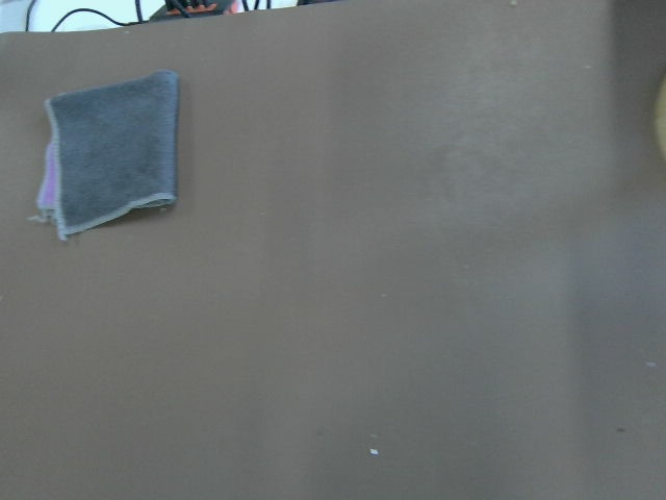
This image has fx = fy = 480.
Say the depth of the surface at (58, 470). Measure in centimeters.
35.8
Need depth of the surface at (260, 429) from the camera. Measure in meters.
0.333
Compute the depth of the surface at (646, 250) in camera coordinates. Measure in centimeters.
30.7
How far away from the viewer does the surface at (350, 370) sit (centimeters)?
32.9
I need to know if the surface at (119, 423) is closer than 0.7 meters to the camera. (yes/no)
yes
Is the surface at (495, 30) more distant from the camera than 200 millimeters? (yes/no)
yes
